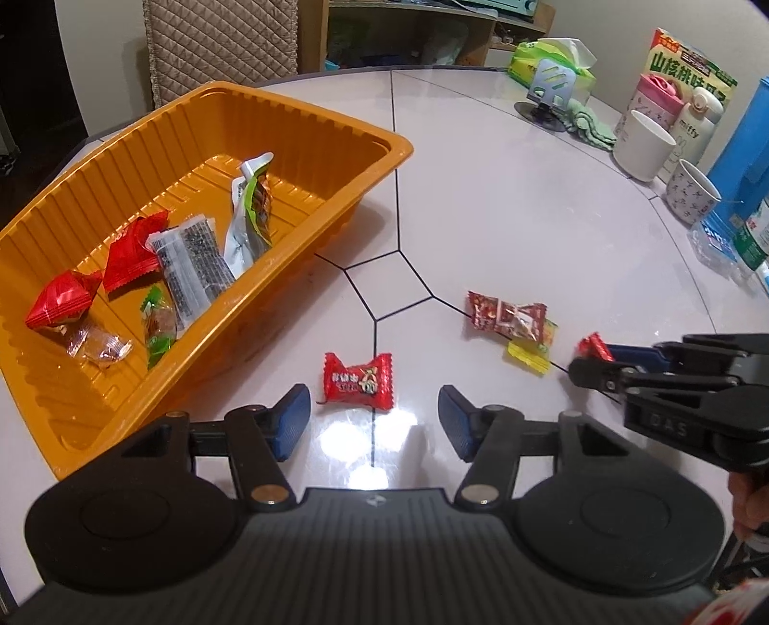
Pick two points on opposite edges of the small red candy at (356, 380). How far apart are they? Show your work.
Real span ~ 3.8 cm
Opposite edges: (322, 379), (393, 383)
Span in pixels = sqrt((393 - 322)**2 + (383 - 379)**2) = 71 px
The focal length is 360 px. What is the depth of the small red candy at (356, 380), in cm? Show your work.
Distance from the camera = focal length * real span / span in pixels = 360 * 3.8 / 71 = 19.3 cm
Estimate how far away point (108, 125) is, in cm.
89.5
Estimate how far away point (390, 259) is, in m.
0.26
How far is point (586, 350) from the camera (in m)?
0.20
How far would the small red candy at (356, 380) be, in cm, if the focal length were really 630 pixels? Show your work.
Distance from the camera = focal length * real span / span in pixels = 630 * 3.8 / 71 = 33.7 cm
